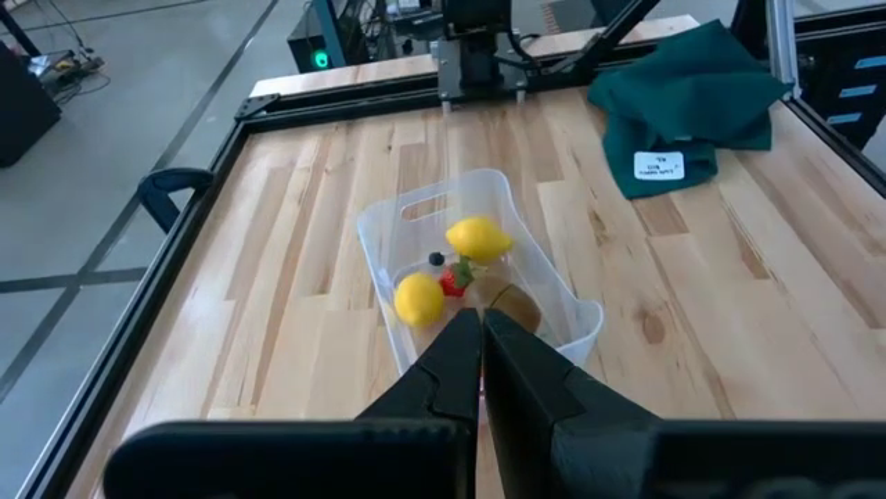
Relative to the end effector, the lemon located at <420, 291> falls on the left.
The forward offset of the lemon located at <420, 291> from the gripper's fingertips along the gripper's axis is twenty-four centimetres.
